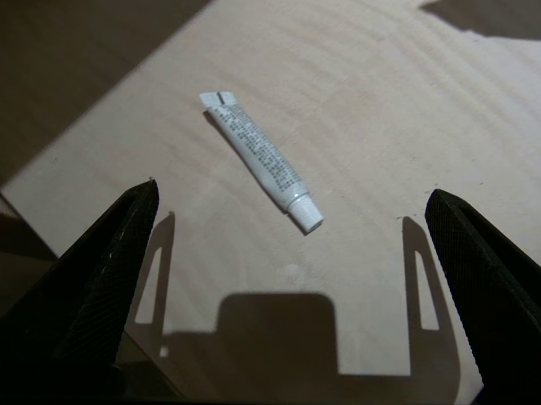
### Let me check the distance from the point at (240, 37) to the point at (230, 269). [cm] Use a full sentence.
The distance from the point at (240, 37) to the point at (230, 269) is 11.5 cm.

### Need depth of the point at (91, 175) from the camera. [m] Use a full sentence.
In this image, the depth of the point at (91, 175) is roughly 0.169 m.

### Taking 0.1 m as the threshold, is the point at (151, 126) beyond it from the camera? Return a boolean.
True

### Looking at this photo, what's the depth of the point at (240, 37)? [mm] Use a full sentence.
From the lens, the point at (240, 37) is about 184 mm away.

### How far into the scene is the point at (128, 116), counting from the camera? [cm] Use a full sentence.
The distance from the camera to the point at (128, 116) is 17.5 cm.

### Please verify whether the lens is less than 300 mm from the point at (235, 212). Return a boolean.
True

